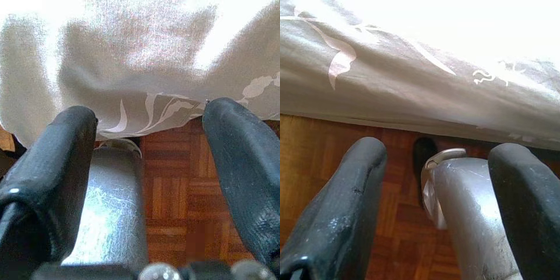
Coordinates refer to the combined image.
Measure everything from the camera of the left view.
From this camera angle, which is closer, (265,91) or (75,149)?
(75,149)

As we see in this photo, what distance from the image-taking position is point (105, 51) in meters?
0.117

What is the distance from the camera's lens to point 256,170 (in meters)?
0.060

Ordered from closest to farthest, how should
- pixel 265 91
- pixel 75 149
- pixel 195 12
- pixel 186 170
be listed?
pixel 75 149 → pixel 195 12 → pixel 265 91 → pixel 186 170

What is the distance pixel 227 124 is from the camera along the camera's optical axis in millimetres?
75

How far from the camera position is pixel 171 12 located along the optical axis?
106 millimetres

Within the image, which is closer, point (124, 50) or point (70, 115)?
point (70, 115)

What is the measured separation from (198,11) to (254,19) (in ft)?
0.083

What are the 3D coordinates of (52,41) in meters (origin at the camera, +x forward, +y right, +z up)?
(0.112, -0.041, 0.047)

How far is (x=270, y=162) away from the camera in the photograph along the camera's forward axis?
0.058 metres

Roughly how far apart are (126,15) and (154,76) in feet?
0.112

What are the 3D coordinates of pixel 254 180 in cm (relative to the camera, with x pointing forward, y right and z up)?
(6.1, 3.0, -1.1)

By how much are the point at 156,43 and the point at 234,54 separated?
1.58 inches

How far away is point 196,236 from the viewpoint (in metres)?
0.688

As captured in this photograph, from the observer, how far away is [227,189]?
0.076 metres

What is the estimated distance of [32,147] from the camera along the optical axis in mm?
65

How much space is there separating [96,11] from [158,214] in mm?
648

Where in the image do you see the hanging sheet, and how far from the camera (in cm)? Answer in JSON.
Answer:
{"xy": [136, 69], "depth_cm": 12.5}
